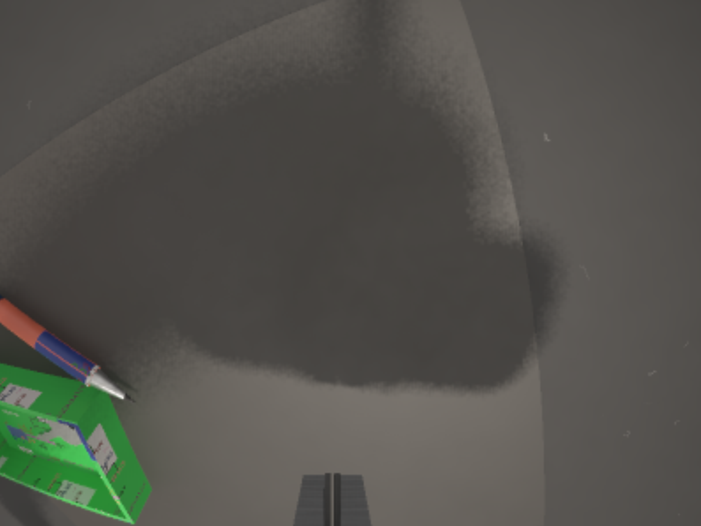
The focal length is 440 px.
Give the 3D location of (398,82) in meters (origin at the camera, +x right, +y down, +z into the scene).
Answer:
(0.013, -0.049, 0.114)

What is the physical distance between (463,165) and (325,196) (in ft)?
0.136

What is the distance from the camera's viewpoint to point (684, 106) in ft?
0.345

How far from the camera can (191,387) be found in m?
0.171

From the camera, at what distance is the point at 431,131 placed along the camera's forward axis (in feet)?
0.390

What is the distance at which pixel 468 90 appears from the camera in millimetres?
113

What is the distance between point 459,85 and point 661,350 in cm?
12.7

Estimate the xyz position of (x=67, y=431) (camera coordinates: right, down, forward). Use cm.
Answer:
(-15.0, 9.0, 19.1)

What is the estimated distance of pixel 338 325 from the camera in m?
0.150

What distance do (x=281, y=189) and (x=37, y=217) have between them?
0.337 ft

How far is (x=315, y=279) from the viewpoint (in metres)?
0.143

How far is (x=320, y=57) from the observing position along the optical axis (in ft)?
0.370

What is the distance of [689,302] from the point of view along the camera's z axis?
133mm

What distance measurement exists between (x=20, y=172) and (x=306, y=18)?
123 millimetres
